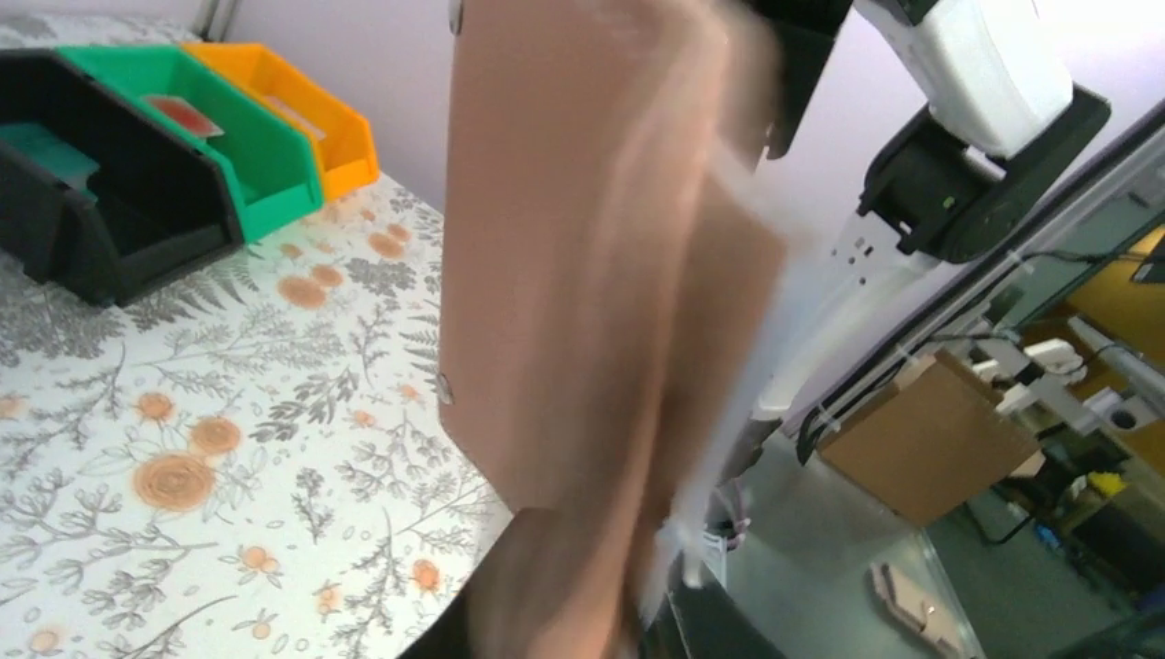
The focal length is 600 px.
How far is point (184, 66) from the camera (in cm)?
53.5
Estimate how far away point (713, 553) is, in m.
0.60
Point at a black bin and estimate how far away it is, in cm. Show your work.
Position in the image: (160, 223)
Edge pixels: (31, 278), (143, 114)
Span in pixels = sqrt((143 - 31)**2 + (278 - 114)**2) = 199 px
Physical span ~ 14.3 cm
Distance = focal length * physical span / span in pixels = 600 * 14.3 / 199 = 43.1 cm
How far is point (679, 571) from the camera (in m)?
0.07
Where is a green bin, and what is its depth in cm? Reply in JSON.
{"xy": [260, 151], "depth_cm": 56.0}
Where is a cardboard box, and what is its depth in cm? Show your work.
Position in the image: (923, 446)
Edge pixels: (877, 498), (997, 395)
Span in pixels = sqrt((997 - 877)**2 + (498 - 395)**2) = 158 px
Physical span ~ 23.7 cm
Distance = focal length * physical span / span in pixels = 600 * 23.7 / 158 = 90.0 cm
